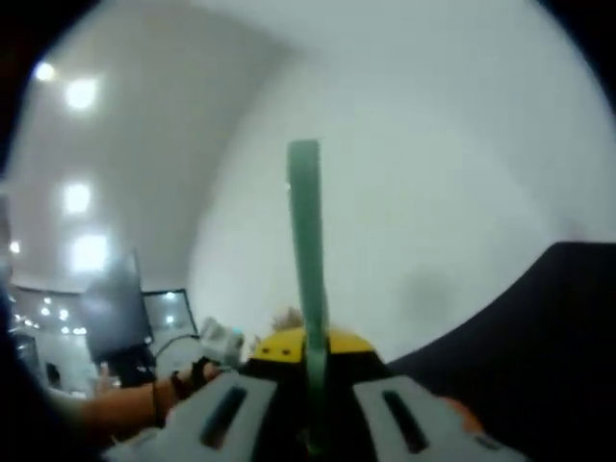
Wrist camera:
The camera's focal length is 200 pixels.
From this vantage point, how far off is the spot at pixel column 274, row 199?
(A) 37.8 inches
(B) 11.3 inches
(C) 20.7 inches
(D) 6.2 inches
(A) 37.8 inches
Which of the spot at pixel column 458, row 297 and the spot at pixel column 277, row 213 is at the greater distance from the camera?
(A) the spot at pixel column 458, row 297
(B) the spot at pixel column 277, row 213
(B) the spot at pixel column 277, row 213
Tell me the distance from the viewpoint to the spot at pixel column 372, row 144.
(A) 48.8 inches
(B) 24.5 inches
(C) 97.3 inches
(B) 24.5 inches
